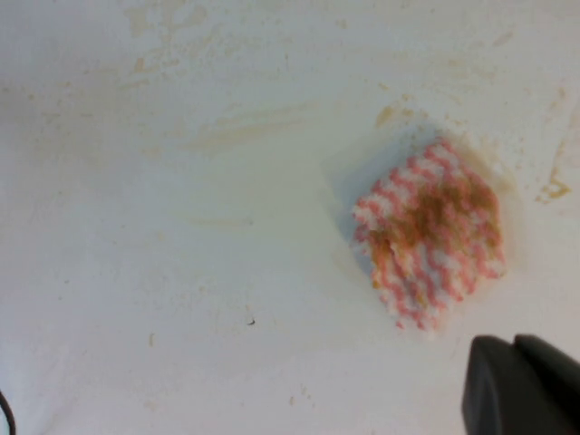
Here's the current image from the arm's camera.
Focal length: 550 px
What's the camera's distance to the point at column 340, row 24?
about 45.9 centimetres

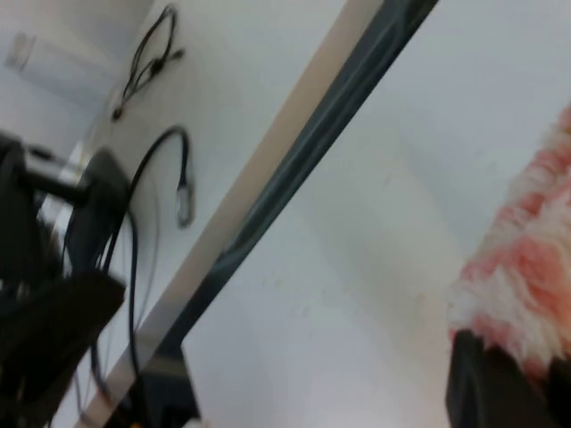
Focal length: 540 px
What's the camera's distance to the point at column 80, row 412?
about 51.8 centimetres

